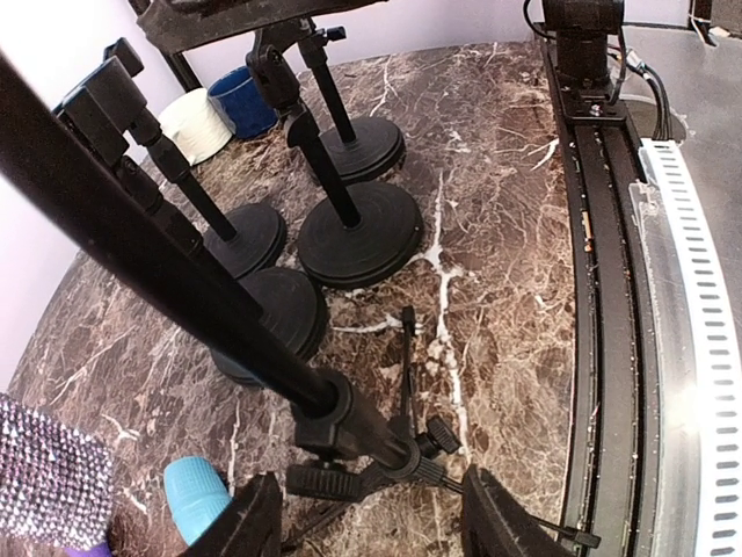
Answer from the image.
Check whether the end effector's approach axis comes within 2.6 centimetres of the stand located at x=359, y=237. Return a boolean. True
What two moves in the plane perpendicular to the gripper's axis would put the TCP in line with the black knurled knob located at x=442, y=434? 3.8 centimetres right, 6.1 centimetres down.
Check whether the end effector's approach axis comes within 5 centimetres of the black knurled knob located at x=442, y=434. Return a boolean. False
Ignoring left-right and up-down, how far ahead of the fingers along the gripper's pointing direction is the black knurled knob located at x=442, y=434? 7.8 centimetres.
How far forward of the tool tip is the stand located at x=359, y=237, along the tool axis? 25.3 centimetres.
